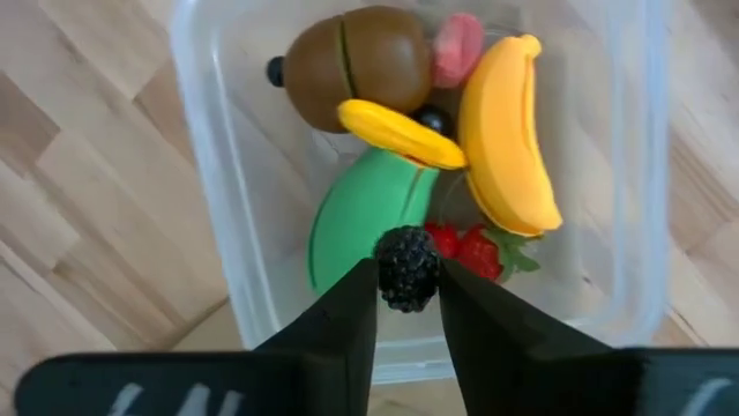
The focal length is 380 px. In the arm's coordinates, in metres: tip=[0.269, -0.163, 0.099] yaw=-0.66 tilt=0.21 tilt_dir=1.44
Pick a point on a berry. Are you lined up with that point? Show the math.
Berry: at (407, 255)
Spot straight below the gripper: (413, 272)
Gap right in the picture ≈ -0.002 m
Gap up in the picture ≈ 0.006 m
Picture right, in the arm's axes = (cos(yaw), sin(yaw)) = (cos(-0.66), sin(-0.66)) = (0.790, -0.613)
Picture up, in the arm's axes = (-sin(yaw), cos(yaw)) = (0.613, 0.790)
Move = gap right × picture right + gap up × picture up = -0.002 × (0.790, -0.613) + 0.006 × (0.613, 0.790) = (0.002, 0.006) m
Target = tip + move = (0.269, -0.163) + (0.002, 0.006) = (0.271, -0.157) m
Distance to move = √(0.002² + 0.006²) = 0.006 m
Lined up (within 0.02 m)? 0.006 < 0.02, so yes
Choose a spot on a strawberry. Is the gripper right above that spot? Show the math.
Strawberry: at (491, 255)
Spot straight below the gripper: (413, 272)
Gap right in the picture ≈ 0.039 m
Gap up in the picture ≈ -0.021 m, ignoring height (the point only appears above the landing spot because of the viewpoint)
Picture right, in the arm's axes = (cos(yaw), sin(yaw)) = (cos(-0.66), sin(-0.66)) = (0.790, -0.613)
Picture up, in the arm's axes = (-sin(yaw), cos(yaw)) = (0.613, 0.790)
Move = gap right × picture right + gap up × picture up = 0.039 × (0.790, -0.613) + (-0.021) × (0.613, 0.790) = (0.018, -0.040) m
Target = tip + move = (0.269, -0.163) + (0.018, -0.040) = (0.287, -0.203) m
Distance to move = √(0.018² + (-0.040)²) = 0.044 m
Lined up (within 0.02 m)? 0.044 ≥ 0.02, so no
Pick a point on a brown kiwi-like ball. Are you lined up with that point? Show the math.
Brown kiwi-like ball: at (316, 84)
Spot straight below the gripper: (413, 272)
Gap right in the picture ≈ -0.043 m
Gap up in the picture ≈ 0.060 m
Picture right, in the arm's axes = (cos(yaw), sin(yaw)) = (cos(-0.66), sin(-0.66)) = (0.790, -0.613)
Picture up, in the arm's axes = (-sin(yaw), cos(yaw)) = (0.613, 0.790)
Move = gap right × picture right + gap up × picture up = -0.043 × (0.790, -0.613) + 0.060 × (0.613, 0.790) = (0.003, 0.074) m
Target = tip + move = (0.269, -0.163) + (0.003, 0.074) = (0.272, -0.089) m
Distance to move = √(0.003² + 0.074²) = 0.074 m
Lined up (within 0.02 m)? 0.074 ≥ 0.02, so no
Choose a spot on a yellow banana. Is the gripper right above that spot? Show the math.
Yellow banana: at (509, 183)
Spot straight below the gripper: (413, 272)
Gap right in the picture ≈ 0.042 m
Gap up in the picture ≈ 0.019 m
Picture right, in the arm's axes = (cos(yaw), sin(yaw)) = (cos(-0.66), sin(-0.66)) = (0.790, -0.613)
Picture up, in the arm's axes = (-sin(yaw), cos(yaw)) = (0.613, 0.790)
Move = gap right × picture right + gap up × picture up = 0.042 × (0.790, -0.613) + 0.019 × (0.613, 0.790) = (0.045, -0.011) m
Target = tip + move = (0.269, -0.163) + (0.045, -0.011) = (0.314, -0.174) m
Distance to move = √(0.045² + (-0.011)²) = 0.046 m
Lined up (within 0.02 m)? 0.046 ≥ 0.02, so no
